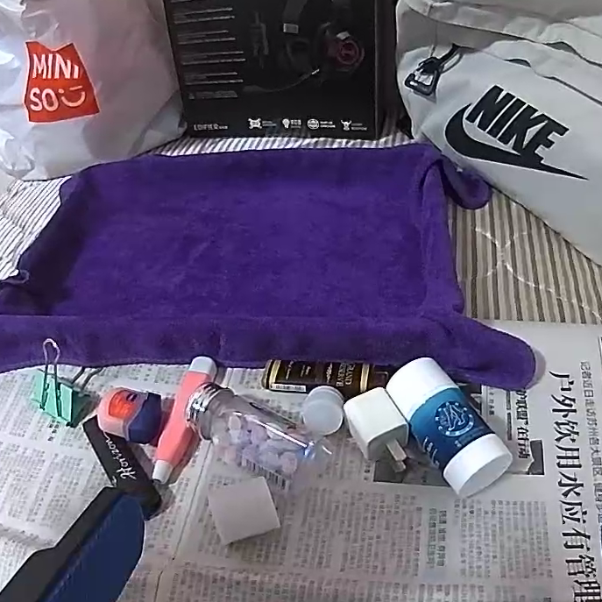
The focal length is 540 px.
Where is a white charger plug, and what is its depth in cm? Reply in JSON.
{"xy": [376, 423], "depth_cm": 28.6}
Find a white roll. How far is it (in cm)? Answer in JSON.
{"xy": [244, 508], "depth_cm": 25.1}
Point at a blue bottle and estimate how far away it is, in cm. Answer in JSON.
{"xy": [450, 428], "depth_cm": 27.2}
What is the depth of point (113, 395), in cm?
29.8
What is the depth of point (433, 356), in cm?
32.2
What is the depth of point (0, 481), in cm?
27.9
